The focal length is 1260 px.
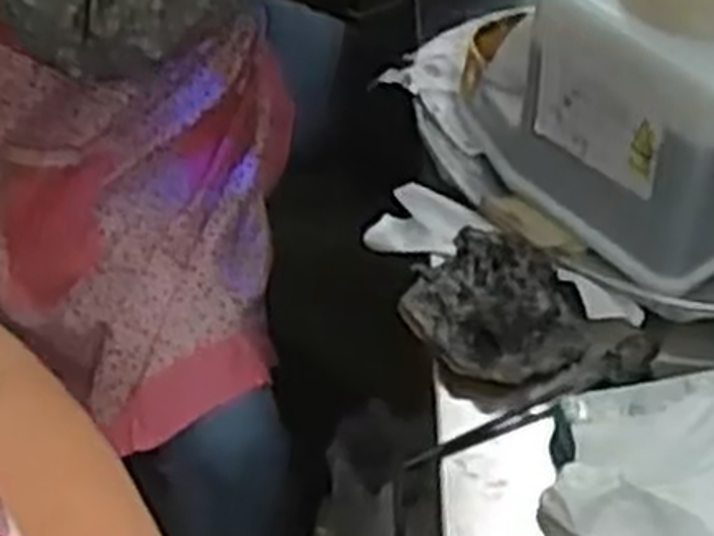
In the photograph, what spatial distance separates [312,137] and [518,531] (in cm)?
102.1

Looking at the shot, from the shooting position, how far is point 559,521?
686mm

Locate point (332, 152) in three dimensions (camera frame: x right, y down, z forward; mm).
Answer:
(-32, -151, 1646)

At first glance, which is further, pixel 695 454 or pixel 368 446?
pixel 368 446

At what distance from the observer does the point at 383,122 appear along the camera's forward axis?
1587 millimetres

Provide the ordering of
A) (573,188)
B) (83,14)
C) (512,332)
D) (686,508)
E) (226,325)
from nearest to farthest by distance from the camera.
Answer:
1. (686,508)
2. (512,332)
3. (573,188)
4. (83,14)
5. (226,325)

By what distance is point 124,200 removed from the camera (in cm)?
117.1

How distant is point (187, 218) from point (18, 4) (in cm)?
27.9

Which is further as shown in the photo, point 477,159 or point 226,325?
point 226,325

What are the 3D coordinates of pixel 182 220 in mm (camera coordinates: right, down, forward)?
(-162, -44, 1176)

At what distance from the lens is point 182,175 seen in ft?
3.96

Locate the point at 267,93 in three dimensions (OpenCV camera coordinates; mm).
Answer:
(-94, -185, 1338)

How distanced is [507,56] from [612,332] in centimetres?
24.1

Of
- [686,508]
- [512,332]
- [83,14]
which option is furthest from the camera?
[83,14]

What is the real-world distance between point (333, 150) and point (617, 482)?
1024 mm

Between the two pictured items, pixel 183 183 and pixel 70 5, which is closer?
pixel 70 5

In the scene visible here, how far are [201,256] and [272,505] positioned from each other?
9.33 inches

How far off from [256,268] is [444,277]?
0.47 meters

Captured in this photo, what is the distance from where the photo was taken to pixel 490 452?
0.72 metres

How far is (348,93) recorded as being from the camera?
1.58m

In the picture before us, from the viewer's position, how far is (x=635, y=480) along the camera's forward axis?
68.3 centimetres

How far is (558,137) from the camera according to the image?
0.82 m

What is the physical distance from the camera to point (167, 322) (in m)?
1.11
